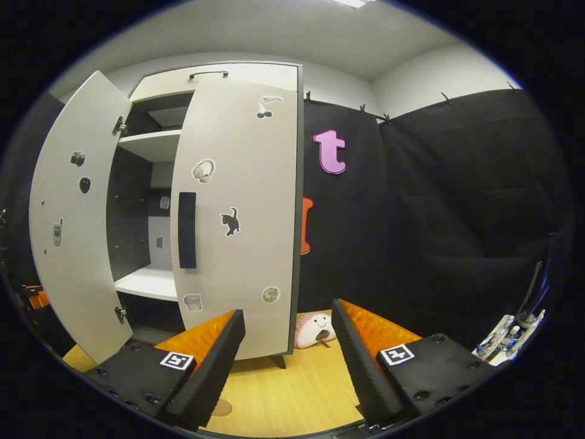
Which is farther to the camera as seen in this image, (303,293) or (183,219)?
(303,293)

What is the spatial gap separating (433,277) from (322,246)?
60.7 centimetres

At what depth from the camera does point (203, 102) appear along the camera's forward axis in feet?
1.115

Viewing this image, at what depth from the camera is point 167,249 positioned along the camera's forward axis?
61.1cm

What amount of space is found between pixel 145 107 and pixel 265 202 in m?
0.577

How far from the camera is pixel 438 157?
0.737m

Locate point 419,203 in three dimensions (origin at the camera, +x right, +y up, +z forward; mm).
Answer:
(663, 99, 852)

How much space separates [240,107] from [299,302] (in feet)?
3.060

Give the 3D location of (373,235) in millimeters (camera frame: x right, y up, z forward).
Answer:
(434, -92, 973)

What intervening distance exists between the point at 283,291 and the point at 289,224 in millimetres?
168

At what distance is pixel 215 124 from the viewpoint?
35.1cm

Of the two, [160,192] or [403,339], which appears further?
[160,192]

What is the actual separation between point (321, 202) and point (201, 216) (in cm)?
65.7

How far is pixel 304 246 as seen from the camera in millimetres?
889

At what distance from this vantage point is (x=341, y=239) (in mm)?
935

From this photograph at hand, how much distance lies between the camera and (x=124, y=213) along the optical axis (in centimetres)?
42.5

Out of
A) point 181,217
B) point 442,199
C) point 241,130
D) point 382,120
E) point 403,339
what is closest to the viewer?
point 403,339

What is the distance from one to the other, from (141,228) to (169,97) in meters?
0.516

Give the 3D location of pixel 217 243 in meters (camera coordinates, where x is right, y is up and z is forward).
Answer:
(-0.147, -0.054, 0.359)

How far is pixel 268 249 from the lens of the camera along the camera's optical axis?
0.390 meters

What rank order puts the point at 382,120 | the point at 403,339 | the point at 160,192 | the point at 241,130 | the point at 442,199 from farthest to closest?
the point at 382,120
the point at 442,199
the point at 160,192
the point at 241,130
the point at 403,339

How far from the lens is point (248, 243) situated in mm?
377

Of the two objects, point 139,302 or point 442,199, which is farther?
point 442,199
